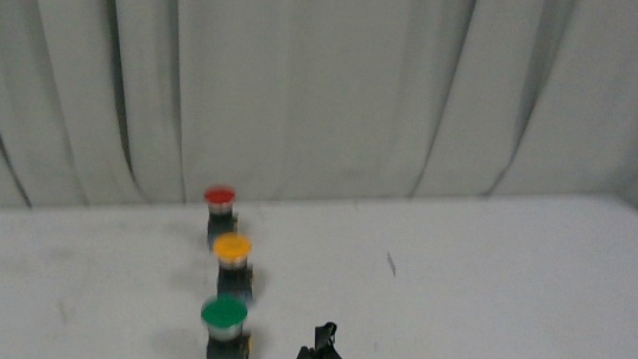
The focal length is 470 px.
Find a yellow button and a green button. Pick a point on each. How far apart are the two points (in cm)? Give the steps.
Yellow button: pixel (232, 246), depth ~ 47.6 cm
Green button: pixel (222, 312), depth ~ 39.1 cm
Difference across the image ~ 5.5 cm
Depth difference = 47.6 - 39.1 = 8.5 cm
Straight-line distance = sqrt(difference across the image**2 + depth difference**2) = sqrt(5.5**2 + 8.5**2) = 10.1 cm
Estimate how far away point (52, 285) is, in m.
0.55
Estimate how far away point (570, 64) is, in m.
0.57
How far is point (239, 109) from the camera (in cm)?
60.1
